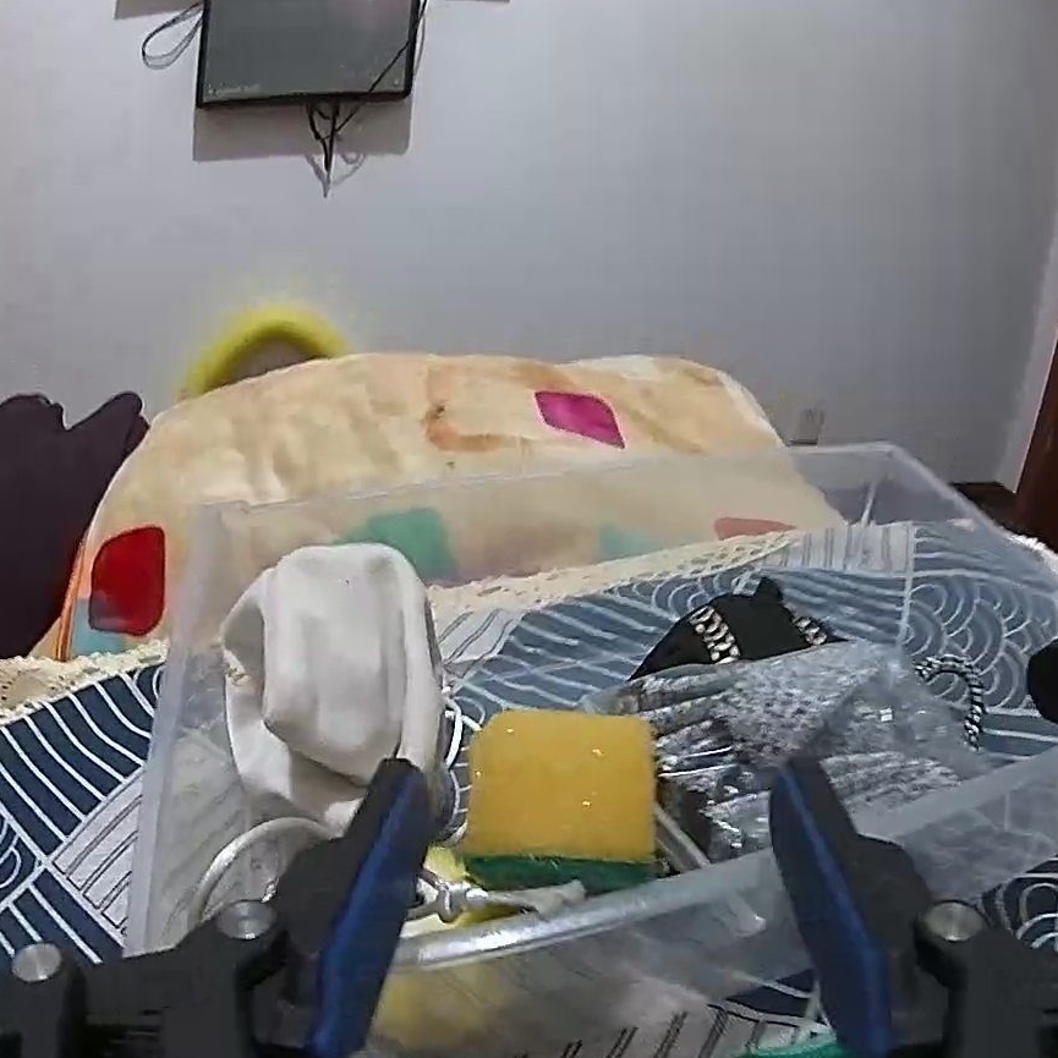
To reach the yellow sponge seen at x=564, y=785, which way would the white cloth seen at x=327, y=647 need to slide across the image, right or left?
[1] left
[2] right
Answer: 2
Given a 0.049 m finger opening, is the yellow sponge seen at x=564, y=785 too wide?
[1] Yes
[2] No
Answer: 2
